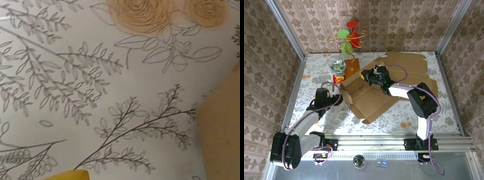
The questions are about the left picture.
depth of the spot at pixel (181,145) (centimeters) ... 18.2
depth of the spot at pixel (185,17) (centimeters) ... 20.1
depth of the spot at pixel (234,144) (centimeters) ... 14.3
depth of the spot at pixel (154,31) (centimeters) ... 19.4
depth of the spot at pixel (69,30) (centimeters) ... 18.3
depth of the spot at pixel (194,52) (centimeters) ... 19.7
